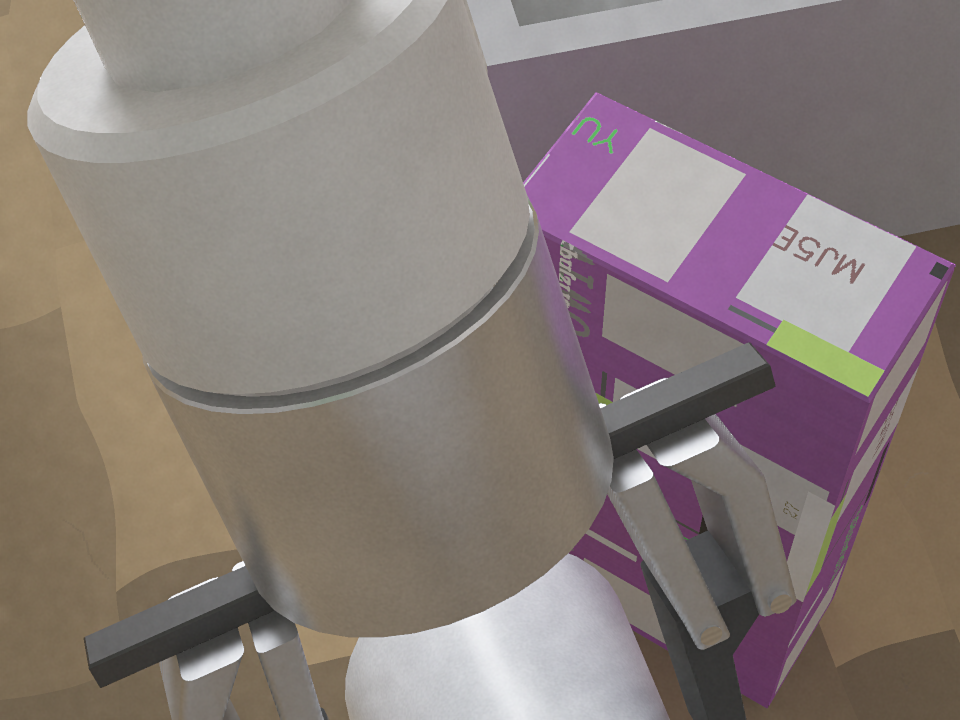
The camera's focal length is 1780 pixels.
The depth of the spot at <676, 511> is four hundred forty millimetres.
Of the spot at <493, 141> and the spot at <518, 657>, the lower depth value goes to the spot at <493, 141>.
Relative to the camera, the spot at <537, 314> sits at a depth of two hundred eighty-five millimetres.
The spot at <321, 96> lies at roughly two hundred forty-four millimetres from the camera.
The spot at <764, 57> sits four hundred ninety-two millimetres from the camera.
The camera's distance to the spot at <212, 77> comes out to two hundred fifty-three millimetres.
